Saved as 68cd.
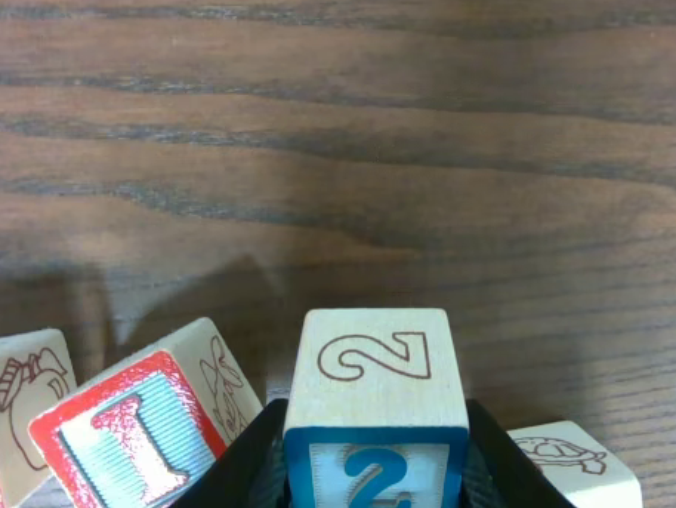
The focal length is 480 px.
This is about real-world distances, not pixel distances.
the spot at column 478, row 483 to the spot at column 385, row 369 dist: 2.4 cm
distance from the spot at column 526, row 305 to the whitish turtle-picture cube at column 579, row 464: 3.8 cm
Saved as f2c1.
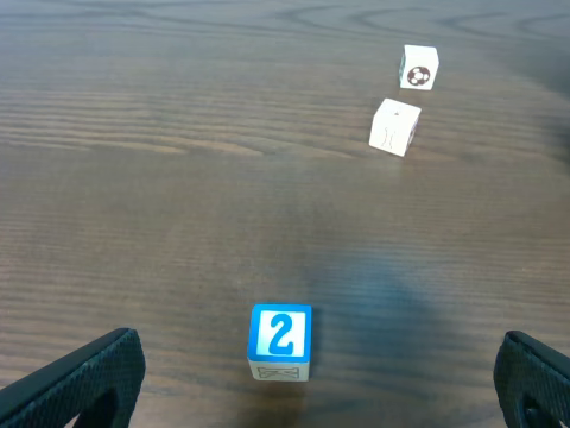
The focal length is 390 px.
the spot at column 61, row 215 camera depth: 27.9 cm
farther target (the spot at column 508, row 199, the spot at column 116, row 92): the spot at column 116, row 92
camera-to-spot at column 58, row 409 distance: 7.0 cm
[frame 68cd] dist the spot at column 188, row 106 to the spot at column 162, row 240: 3.3 cm
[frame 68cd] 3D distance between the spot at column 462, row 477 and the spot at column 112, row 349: 8.7 cm
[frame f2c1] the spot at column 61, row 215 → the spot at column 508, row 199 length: 32.3 cm
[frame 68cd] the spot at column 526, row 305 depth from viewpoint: 12.0 cm
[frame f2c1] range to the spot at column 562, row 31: 43.9 cm
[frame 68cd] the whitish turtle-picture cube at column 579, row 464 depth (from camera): 9.9 cm
